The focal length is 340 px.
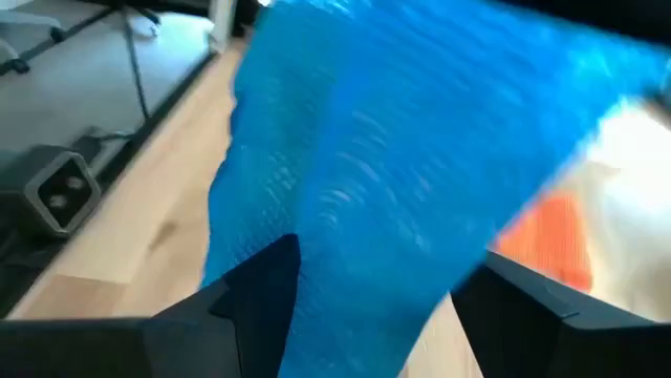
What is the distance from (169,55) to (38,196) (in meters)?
2.08

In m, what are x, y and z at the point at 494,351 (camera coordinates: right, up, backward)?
(0.035, -0.037, -0.077)

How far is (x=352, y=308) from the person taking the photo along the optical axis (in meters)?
0.10

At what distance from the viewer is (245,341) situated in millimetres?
64

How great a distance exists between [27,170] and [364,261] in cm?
22.8

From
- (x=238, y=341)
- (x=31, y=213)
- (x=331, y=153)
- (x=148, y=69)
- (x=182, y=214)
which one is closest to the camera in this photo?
(x=238, y=341)

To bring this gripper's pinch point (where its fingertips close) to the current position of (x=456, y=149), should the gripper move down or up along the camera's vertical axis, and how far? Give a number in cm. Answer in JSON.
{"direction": "up", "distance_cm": 2.8}

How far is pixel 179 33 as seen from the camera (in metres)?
2.17

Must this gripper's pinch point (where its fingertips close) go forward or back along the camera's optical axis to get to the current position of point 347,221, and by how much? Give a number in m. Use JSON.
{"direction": "back", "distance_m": 0.018}

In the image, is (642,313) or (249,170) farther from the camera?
(642,313)

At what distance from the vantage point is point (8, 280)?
208 mm

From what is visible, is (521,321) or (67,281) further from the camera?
(67,281)

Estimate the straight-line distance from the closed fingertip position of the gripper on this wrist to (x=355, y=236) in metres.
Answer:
0.02

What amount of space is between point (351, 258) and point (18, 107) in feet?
6.47

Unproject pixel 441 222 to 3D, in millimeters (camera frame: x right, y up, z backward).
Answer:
(24, -8, -82)

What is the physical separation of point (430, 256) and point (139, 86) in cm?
197.9

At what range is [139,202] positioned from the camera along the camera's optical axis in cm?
26.7

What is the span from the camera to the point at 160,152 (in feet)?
1.02

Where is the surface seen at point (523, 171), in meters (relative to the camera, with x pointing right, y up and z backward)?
(0.040, 0.004, -0.074)

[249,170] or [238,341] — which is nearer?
[238,341]

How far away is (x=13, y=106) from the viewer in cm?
143.5

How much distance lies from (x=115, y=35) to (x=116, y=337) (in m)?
2.59

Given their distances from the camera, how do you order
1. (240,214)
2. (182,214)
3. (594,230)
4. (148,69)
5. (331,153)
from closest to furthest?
(331,153), (240,214), (182,214), (594,230), (148,69)

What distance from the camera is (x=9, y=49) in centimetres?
163.6

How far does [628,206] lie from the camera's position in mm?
367

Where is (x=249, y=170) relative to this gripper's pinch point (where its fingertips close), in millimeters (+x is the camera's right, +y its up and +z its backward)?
(-41, 25, -2)
